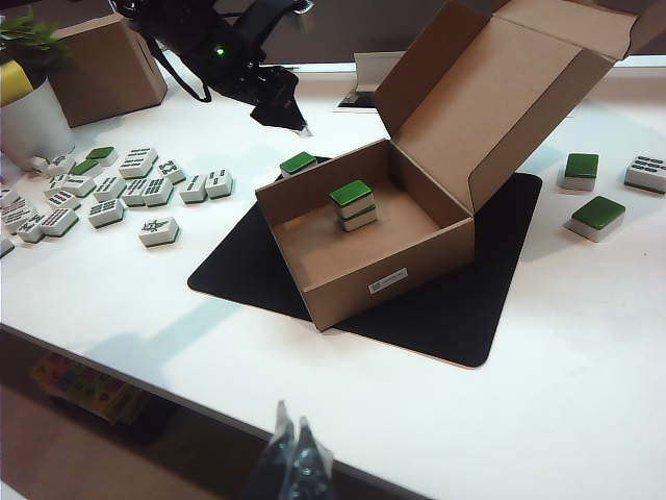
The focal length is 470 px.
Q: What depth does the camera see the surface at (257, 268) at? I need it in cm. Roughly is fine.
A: about 58 centimetres
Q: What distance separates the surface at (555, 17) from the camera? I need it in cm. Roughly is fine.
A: about 51 centimetres
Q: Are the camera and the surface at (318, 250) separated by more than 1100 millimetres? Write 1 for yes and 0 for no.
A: 0
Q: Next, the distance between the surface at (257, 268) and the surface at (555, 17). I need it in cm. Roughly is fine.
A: about 43 centimetres
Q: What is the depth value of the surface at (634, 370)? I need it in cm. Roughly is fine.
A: about 39 centimetres
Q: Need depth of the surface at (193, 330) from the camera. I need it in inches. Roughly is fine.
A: about 21 inches
